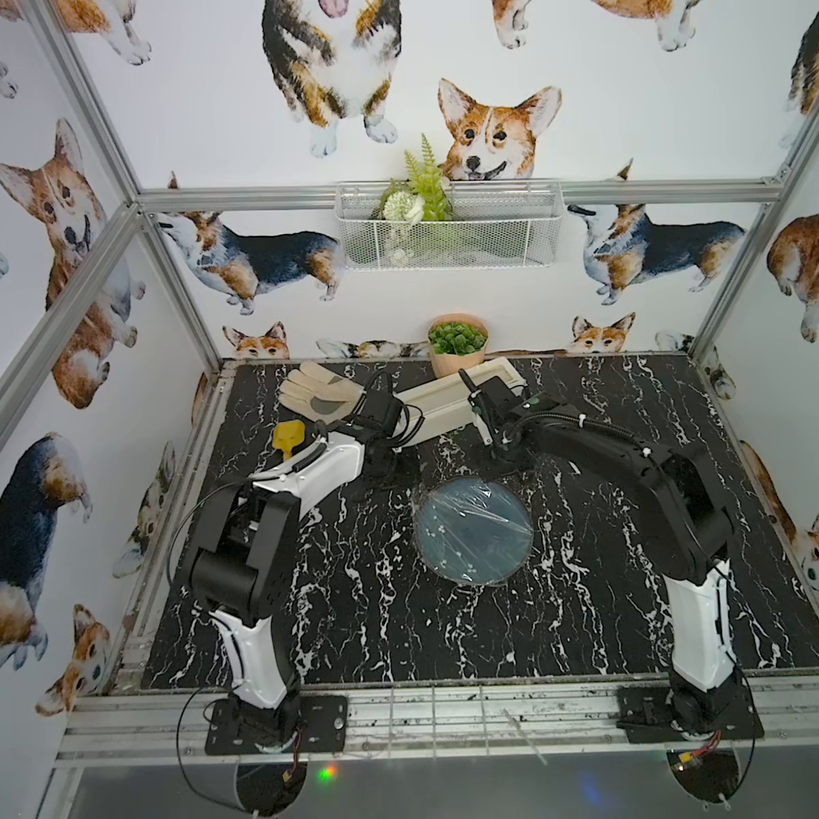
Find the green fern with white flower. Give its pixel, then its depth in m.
(419, 194), 0.835 m
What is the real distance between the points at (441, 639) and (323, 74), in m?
0.927
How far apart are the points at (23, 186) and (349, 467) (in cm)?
59.0
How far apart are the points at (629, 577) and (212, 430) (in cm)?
90.5
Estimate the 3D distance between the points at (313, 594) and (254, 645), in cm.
33.6
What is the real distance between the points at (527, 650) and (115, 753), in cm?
62.6
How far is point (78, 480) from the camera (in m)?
0.783
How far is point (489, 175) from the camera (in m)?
0.943
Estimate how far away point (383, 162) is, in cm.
89.6
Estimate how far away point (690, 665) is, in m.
0.648
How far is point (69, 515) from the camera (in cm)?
76.4
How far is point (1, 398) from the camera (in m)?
0.622
